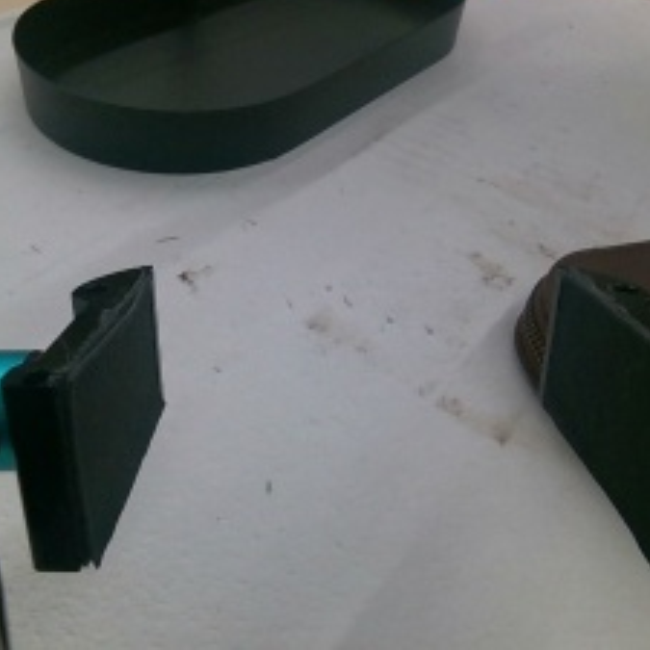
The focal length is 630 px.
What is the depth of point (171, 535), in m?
0.161
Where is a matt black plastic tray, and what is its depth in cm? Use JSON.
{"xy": [197, 59], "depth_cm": 35.2}
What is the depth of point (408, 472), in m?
0.180
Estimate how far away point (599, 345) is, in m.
0.089
